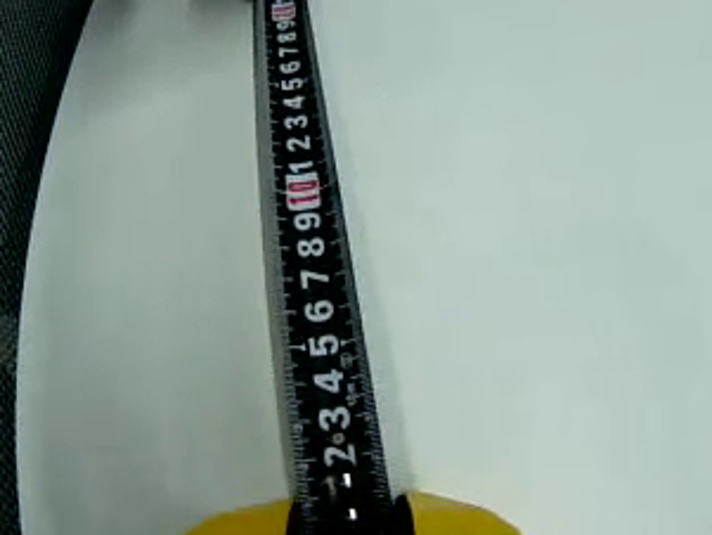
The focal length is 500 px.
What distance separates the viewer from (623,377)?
5.26 inches

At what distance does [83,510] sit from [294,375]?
8.8 centimetres

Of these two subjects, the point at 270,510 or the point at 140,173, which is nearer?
the point at 270,510

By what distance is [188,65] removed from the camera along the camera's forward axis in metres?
0.206

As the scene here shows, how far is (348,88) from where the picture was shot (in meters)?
0.188

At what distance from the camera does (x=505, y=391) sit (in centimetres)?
13.6

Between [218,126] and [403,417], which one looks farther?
[218,126]

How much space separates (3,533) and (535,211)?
0.225m

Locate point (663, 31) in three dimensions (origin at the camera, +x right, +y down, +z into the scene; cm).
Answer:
(15.2, -11.6, 19.4)

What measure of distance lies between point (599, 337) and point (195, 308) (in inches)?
5.04

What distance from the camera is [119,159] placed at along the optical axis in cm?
18.7

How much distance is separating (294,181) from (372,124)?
4.5cm

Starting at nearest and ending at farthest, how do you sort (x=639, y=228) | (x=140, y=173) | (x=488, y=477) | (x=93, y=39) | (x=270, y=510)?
1. (x=270, y=510)
2. (x=488, y=477)
3. (x=639, y=228)
4. (x=140, y=173)
5. (x=93, y=39)

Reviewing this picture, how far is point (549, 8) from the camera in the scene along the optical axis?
0.202m

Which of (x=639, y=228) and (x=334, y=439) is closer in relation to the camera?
(x=334, y=439)

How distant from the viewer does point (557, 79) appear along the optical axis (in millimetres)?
183

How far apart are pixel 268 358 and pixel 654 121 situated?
17.2 centimetres

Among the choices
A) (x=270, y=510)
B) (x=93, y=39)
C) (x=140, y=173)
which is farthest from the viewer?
(x=93, y=39)

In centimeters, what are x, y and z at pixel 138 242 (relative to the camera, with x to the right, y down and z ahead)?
(-7.9, -0.9, 16.9)

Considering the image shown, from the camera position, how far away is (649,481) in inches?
4.71

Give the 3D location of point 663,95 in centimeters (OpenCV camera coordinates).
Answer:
(13.2, -7.3, 17.6)

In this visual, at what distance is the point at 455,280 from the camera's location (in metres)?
0.152

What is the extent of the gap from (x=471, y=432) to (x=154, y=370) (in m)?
0.099
